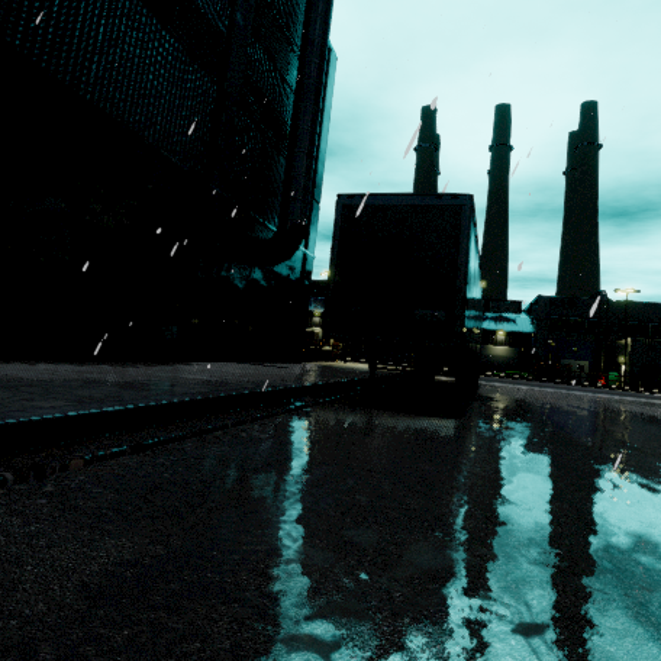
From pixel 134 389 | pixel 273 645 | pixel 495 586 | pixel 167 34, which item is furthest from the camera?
pixel 167 34

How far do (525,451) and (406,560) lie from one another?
3.79 meters

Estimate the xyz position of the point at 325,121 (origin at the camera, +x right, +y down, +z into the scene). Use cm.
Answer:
(-18, -991, 2111)

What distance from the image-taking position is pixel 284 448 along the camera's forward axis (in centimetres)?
454

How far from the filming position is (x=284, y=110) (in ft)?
57.1

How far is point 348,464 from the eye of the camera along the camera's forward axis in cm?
413

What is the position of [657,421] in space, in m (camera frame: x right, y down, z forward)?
(8.46, 2.31, 11.66)

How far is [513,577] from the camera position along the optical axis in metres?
2.21

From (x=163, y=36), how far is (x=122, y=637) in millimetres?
12598

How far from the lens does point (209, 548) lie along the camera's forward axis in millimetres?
2279

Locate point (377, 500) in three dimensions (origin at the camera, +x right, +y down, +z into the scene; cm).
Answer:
(33, 112, 319)

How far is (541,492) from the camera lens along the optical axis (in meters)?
3.76

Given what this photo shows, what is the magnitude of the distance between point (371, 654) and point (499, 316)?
2587 inches

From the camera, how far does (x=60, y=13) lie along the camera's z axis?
8276mm

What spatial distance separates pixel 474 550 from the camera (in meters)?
2.50

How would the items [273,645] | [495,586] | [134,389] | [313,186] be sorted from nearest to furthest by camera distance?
[273,645] < [495,586] < [134,389] < [313,186]

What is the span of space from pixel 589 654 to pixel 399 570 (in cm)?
79

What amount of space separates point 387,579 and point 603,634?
2.77ft

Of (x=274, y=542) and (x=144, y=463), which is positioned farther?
(x=144, y=463)

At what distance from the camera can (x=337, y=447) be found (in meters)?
4.82

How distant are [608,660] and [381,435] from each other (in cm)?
412

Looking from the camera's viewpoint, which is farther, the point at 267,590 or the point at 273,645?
the point at 267,590

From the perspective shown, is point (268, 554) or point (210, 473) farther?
point (210, 473)
